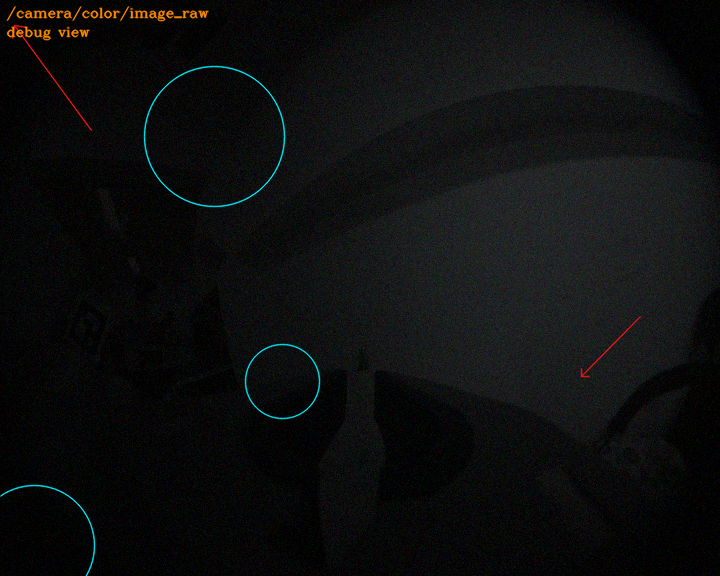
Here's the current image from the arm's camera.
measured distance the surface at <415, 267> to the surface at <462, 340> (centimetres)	26.8
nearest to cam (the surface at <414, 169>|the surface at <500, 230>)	surface at <500, 230>
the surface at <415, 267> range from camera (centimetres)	51.9
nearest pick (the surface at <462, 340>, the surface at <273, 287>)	surface at <462, 340>
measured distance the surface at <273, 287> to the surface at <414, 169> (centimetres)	93.0
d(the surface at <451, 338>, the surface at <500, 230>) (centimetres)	34.5
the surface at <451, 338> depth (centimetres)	47.1
